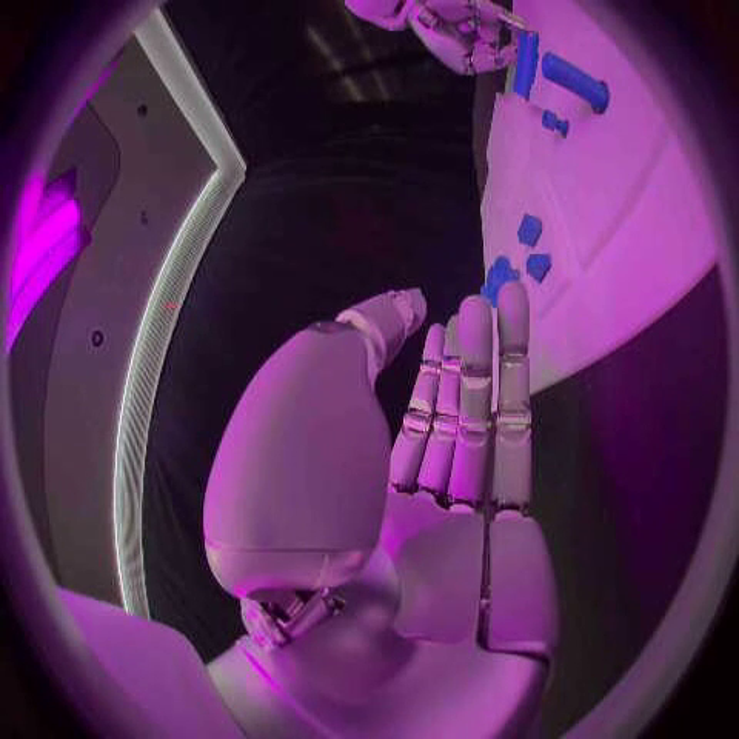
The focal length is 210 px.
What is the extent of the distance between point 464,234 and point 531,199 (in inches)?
30.54

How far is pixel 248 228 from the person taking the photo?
1204 mm

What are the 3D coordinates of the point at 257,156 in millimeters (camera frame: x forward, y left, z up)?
(1450, 1100, 1667)

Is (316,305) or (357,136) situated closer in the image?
(316,305)

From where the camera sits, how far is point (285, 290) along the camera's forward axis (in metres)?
0.951

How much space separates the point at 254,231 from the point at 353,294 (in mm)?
925

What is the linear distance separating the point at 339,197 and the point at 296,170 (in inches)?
24.12

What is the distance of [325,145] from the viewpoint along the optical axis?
1.244 meters

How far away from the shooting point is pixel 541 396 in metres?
0.132

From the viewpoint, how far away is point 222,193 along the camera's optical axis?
58.22 inches

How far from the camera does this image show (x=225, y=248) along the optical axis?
1240 millimetres

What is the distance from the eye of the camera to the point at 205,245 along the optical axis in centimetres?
140.0

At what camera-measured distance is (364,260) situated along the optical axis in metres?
0.875

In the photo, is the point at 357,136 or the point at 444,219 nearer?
the point at 444,219

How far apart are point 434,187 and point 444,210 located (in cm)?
15.8

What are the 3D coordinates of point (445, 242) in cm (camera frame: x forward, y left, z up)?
(80.5, -32.6, 44.0)
